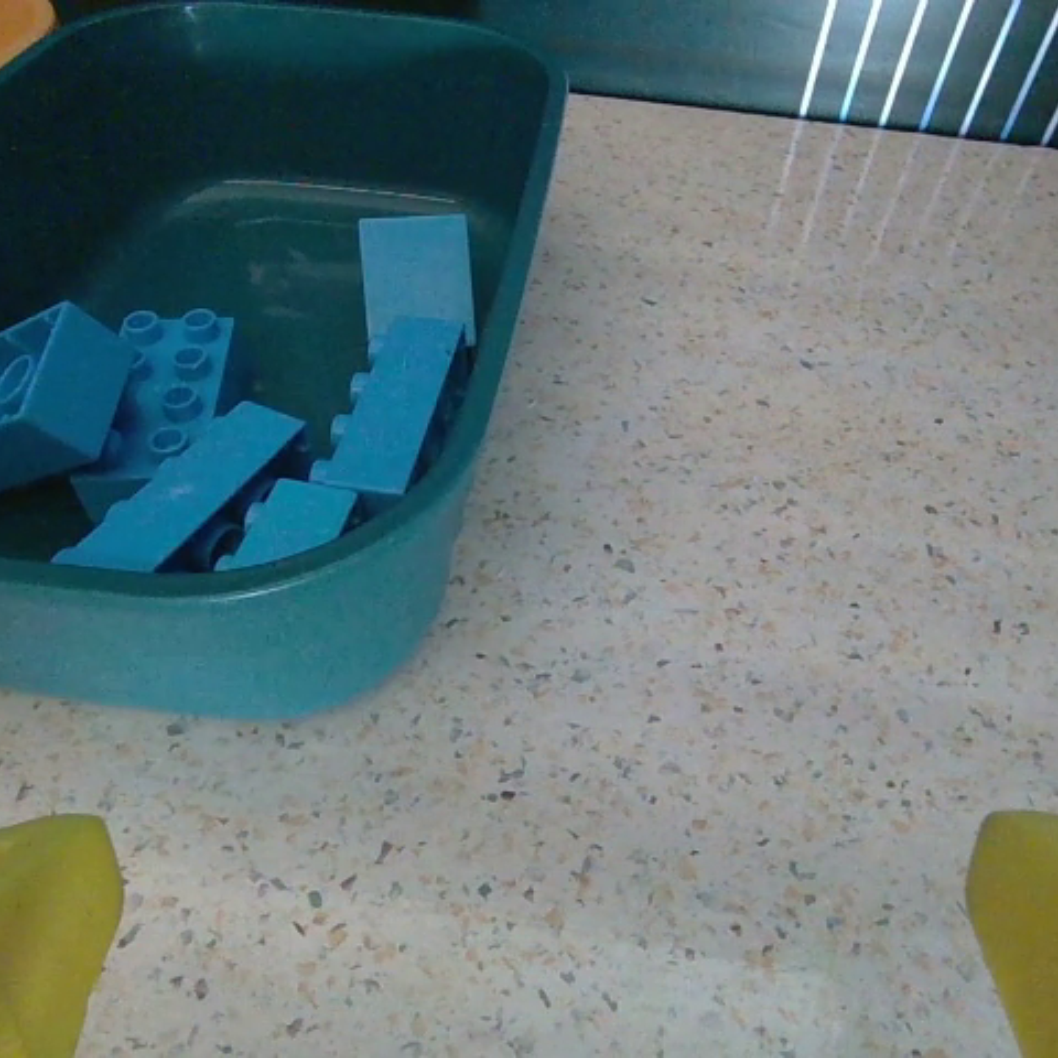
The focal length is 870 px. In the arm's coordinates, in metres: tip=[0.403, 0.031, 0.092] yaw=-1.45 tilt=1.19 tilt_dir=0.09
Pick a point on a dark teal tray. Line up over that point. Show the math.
Dark teal tray: at (179, 155)
Spot straight below the gripper: (514, 1035)
Offset right in the image ≈ -0.125 m
Offset up in the image ≈ 0.276 m
Image right, in the arm's axes = (cos(yaw), sin(yaw)) = (cos(-1.45), sin(-1.45)) = (0.121, -0.993)
Image up, in the arm's axes = (-sin(yaw), cos(yaw)) = (0.993, 0.121)
Move = offset right × image right + offset up × image up = -0.125 × (0.121, -0.993) + 0.276 × (0.993, 0.121) = (0.259, 0.158) m
Goal = tip + move = (0.403, 0.031) + (0.259, 0.158) = (0.662, 0.189) m
Distance to move = √(0.259² + 0.158²) = 0.303 m
Lined up already (within 0.02 m)? 0.303 ≥ 0.02, so no
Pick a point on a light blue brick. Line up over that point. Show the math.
Light blue brick: at (168, 523)
Spot straight below the gripper: (514, 1035)
Offset right in the image ≈ -0.076 m
Offset up in the image ≈ 0.089 m
Image right, in the arm's axes = (cos(yaw), sin(yaw)) = (cos(-1.45), sin(-1.45)) = (0.121, -0.993)
Image up, in the arm's axes = (-sin(yaw), cos(yaw)) = (0.993, 0.121)
Move = offset right × image right + offset up × image up = -0.076 × (0.121, -0.993) + 0.089 × (0.993, 0.121) = (0.079, 0.086) m
Goal = tip + move = (0.403, 0.031) + (0.079, 0.086) = (0.482, 0.117) m
Distance to move = √(0.079² + 0.086²) = 0.117 m
Lined up already (within 0.02 m)? 0.117 ≥ 0.02, so no
